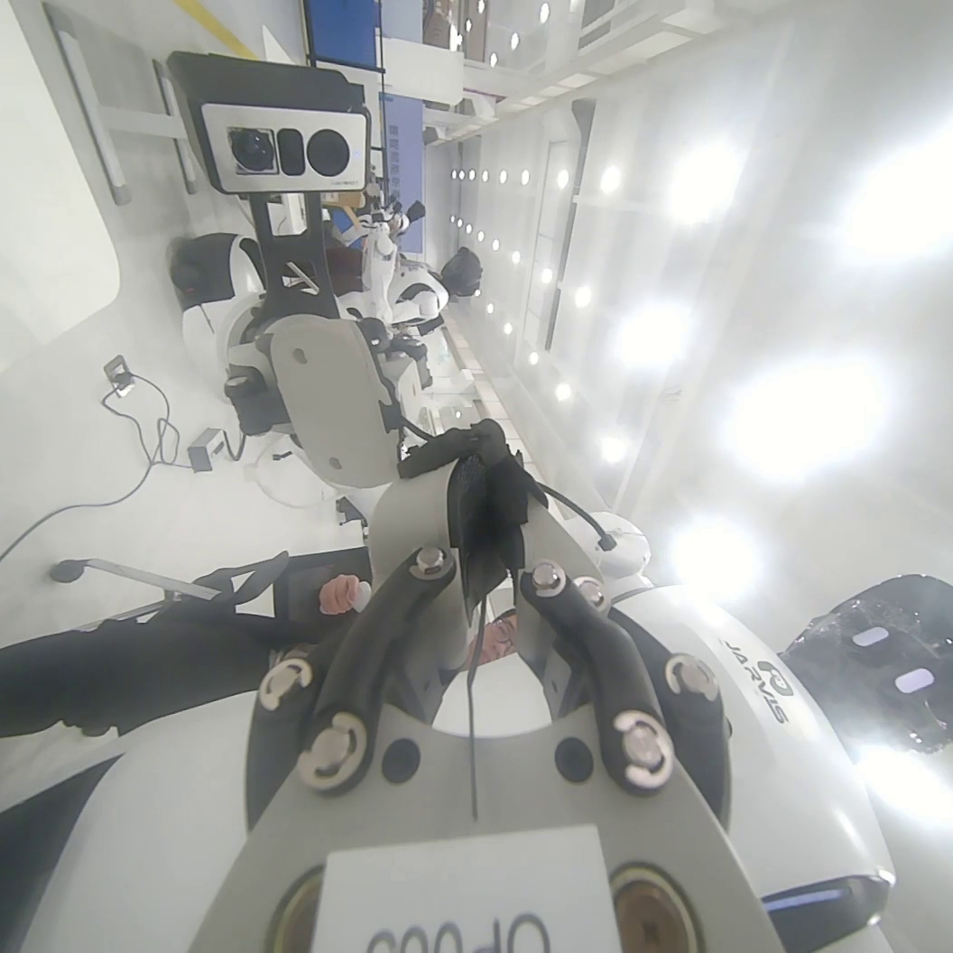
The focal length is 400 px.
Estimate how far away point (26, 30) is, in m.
1.14
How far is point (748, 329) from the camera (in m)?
3.56
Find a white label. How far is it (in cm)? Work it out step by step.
Location: (534, 892)
Opposite edges: (323, 889), (608, 889)
Size in pixels = 608 - 323 = 285 px
Physical size ≈ 3.5 cm
Depth = focal length * physical size / size in pixels = 400 * 3.5 / 285 = 4.9 cm
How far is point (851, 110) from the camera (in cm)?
275.5
